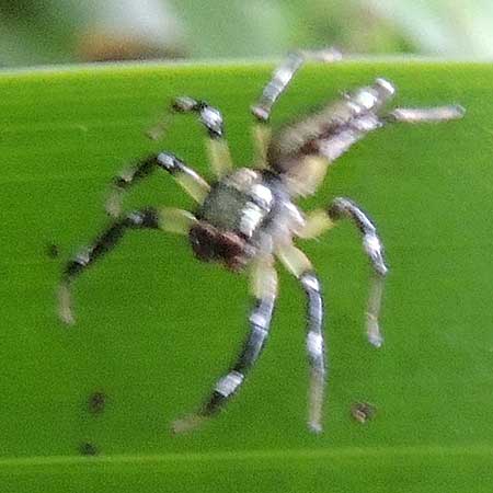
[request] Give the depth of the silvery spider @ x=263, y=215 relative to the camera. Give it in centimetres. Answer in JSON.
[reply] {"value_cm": 5.8}
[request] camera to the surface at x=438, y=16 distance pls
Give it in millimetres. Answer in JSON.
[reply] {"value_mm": 64}
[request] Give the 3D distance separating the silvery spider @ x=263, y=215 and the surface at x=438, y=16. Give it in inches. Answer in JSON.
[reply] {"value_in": 0.5}
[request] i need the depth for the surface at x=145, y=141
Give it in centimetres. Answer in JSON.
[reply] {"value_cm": 5.2}
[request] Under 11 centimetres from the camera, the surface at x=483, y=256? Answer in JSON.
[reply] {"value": true}
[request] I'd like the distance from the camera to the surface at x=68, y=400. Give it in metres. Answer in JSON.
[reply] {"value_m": 0.053}
